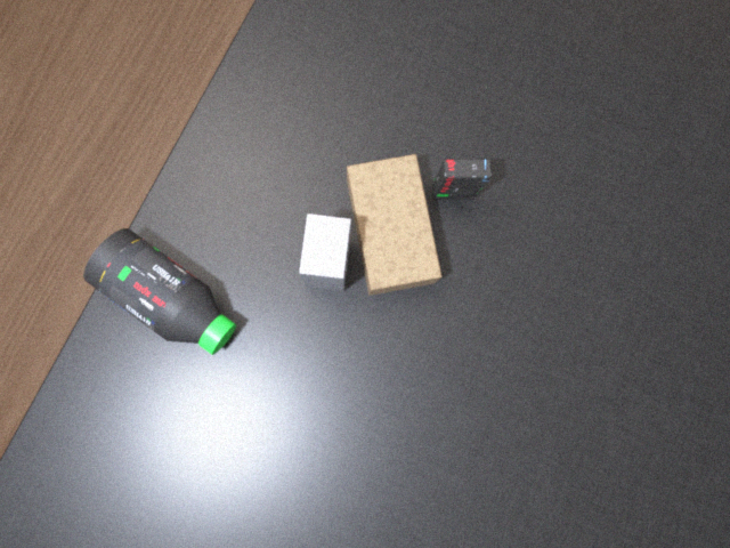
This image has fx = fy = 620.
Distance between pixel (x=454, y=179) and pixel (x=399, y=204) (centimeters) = 4.8
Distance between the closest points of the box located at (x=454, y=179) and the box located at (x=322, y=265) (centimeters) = 8.0
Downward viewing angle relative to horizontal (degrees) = 82
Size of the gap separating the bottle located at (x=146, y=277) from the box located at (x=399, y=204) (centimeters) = 11.0
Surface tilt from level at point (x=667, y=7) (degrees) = 0
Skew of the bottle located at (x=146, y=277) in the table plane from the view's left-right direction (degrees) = 35
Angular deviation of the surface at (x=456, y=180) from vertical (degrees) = 2
